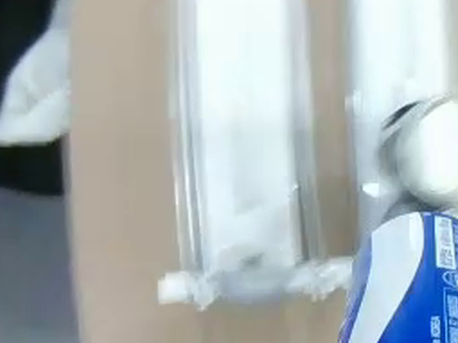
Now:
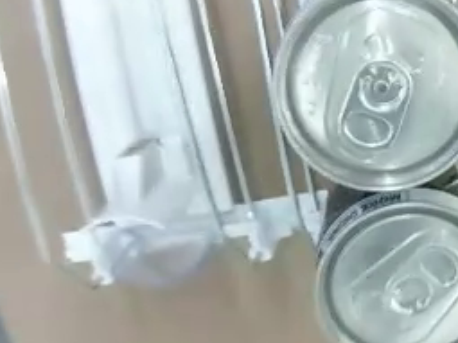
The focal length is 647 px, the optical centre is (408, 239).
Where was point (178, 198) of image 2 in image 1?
[268, 251]
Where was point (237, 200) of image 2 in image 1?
[308, 256]
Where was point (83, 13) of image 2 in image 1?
[215, 116]
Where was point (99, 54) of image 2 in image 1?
[222, 146]
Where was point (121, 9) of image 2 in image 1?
[243, 118]
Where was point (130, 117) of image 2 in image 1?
[238, 193]
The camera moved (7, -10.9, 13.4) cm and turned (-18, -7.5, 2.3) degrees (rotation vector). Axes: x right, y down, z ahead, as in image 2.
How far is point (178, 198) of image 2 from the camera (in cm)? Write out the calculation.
Match in image 1: (268, 251)
Lens distortion: too large to triangulate
Estimated depth ≈ 30.3 cm
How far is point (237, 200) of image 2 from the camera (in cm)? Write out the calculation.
Match in image 1: (308, 256)
Lens distortion: small
Without the rotation = (308, 256) rotated by (18, 7.5, -2.3) degrees = (388, 51)
Parallax in x = 388 - 237 = 151 px
Pixels from centre = 388 - 408 = -20 px
Depth = (focal length × move right - pixels from centre × move ahead) / parallax = (647 × 7 - (-20) × 13.4) / 151 = (4529 - (-268)) / 151 = 4797 / 151 = 31.8 cm
